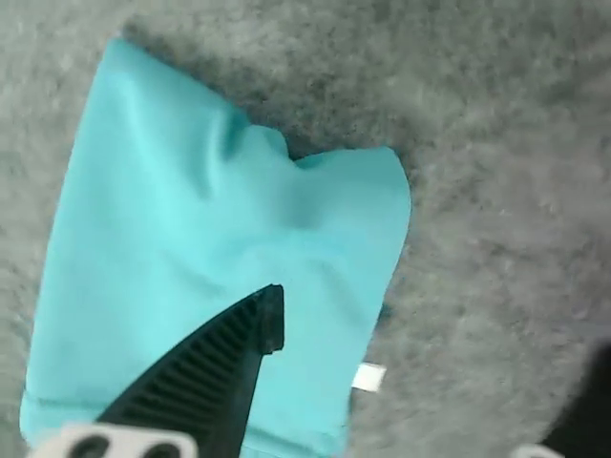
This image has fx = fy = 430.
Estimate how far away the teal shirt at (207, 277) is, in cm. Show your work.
True span ≈ 14.2 cm
Edges: (51, 236), (376, 322)
Span in pixels = √((376 − 51)² + (322 − 236)²) = 336 px
Depth = focal length × true span / span in pixels = 430 × 14.2 / 336 = 18.2 cm
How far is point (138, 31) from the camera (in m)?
0.164
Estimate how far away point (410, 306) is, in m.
0.198
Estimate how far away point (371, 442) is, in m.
0.228
